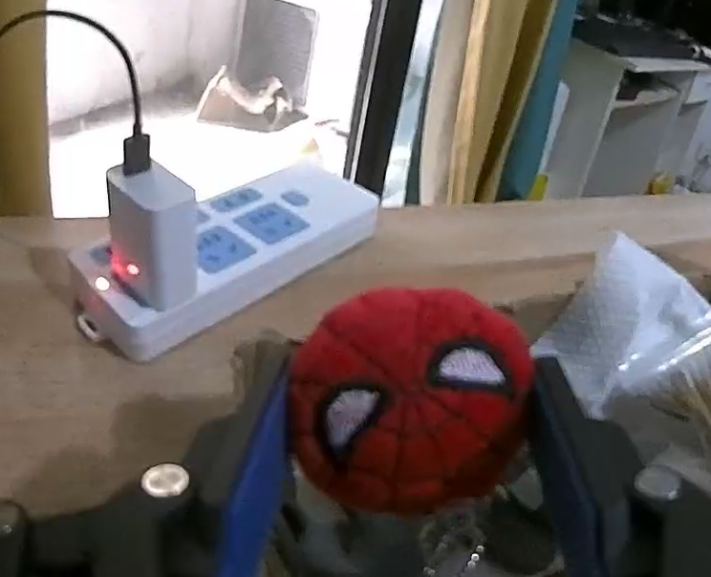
### What is the true 3D distance from the red Spider-Man plush ball @ (407, 397) to the spot at (315, 200)? Reply in plain English.
Approximately 10.9 inches.

### Report the point-to-point distance between the white power strip @ (230, 247) and the wooden table @ (49, 431). Reply in plain English.
roughly 5.5 inches

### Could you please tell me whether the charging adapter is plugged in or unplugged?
Plugged in, with a red light nearby

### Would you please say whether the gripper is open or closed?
Partly open, closed around an object

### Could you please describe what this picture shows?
A gripper holds a red Spider-Man plush ball above a cluttered wooden table, with a white power strip and a plugged-in charger behind it.

### whats closer to the camera the white power strip @ (230, 247) or the wooden table @ (49, 431)
Reply in plain English.
Going with the wooden table.

### For this image, determine the depth of the red Spider-Man plush ball @ (407, 397). Reply in plain English.
I'd estimate 4.0 inches.

